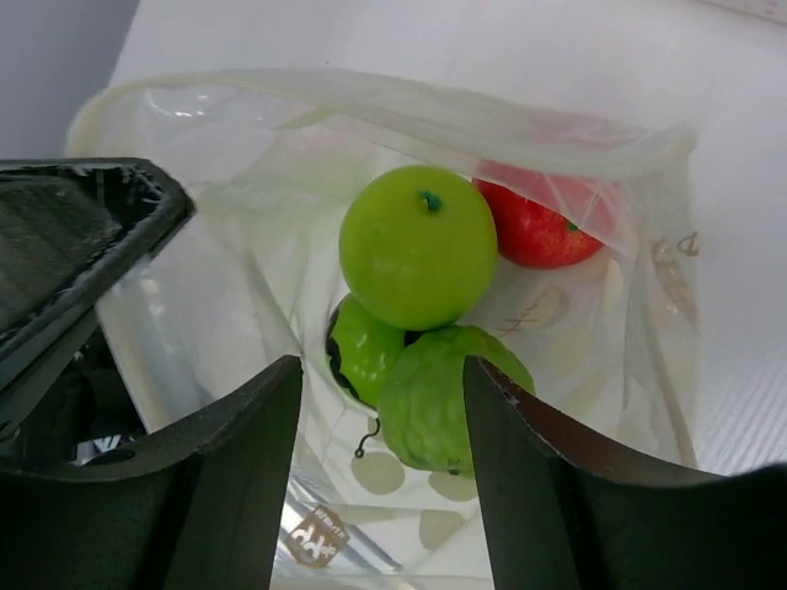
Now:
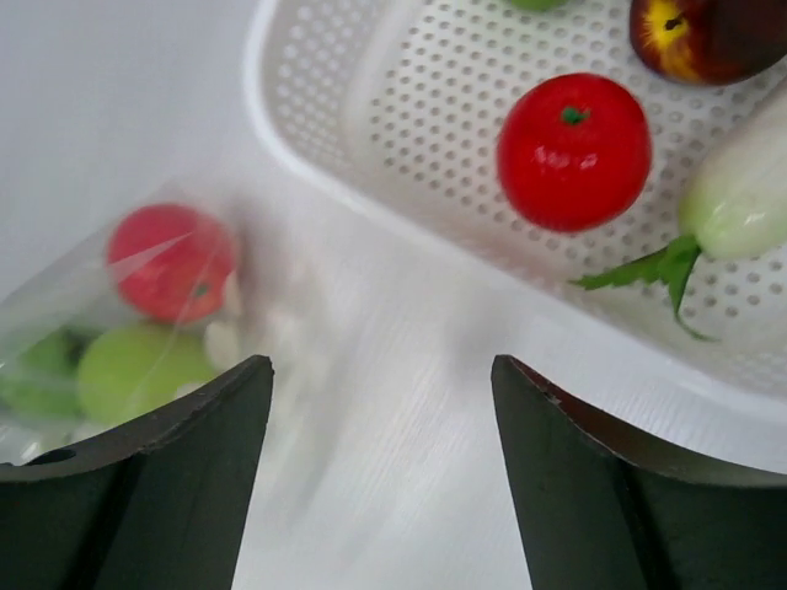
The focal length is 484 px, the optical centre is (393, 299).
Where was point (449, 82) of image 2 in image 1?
out of view
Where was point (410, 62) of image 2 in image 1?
out of view
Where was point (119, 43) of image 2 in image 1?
out of view
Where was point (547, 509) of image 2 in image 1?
on the gripper
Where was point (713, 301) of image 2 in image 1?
out of view
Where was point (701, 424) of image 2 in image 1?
out of view
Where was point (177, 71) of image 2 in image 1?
out of view
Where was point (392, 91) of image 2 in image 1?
out of view
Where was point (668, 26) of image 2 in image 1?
out of view
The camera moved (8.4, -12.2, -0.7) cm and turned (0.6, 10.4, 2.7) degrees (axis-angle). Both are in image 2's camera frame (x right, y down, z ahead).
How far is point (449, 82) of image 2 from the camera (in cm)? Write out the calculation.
Same point in image 1: out of view, so can't triangulate
Depth ≈ 31.3 cm
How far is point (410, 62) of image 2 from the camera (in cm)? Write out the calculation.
Same point in image 1: out of view, so can't triangulate
Depth ≈ 32.1 cm
